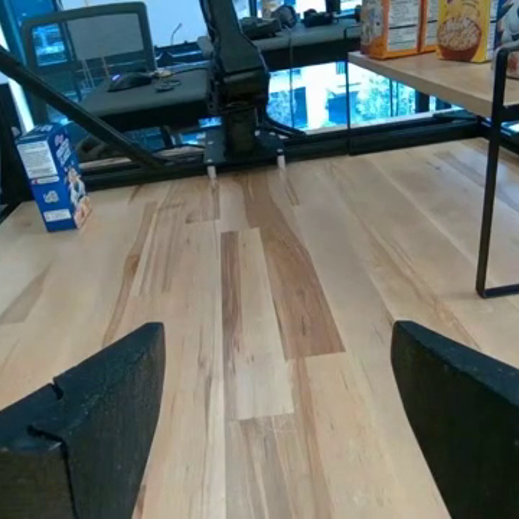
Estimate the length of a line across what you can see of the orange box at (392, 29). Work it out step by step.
Physical span ~ 6.8 cm
Edge pixels: (362, 29), (420, 29)
Apparent span = 420 - 362 = 58 px
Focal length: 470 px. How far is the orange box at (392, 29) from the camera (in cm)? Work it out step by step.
Distance = focal length * physical span / apparent span = 470 * 6.8 / 58 = 55.1 cm
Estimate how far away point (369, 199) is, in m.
0.56
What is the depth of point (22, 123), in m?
0.75
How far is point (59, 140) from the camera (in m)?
0.58
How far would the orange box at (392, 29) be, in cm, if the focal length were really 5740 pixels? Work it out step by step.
Distance = focal length * physical span / apparent span = 5740 * 6.8 / 58 = 673.0 cm
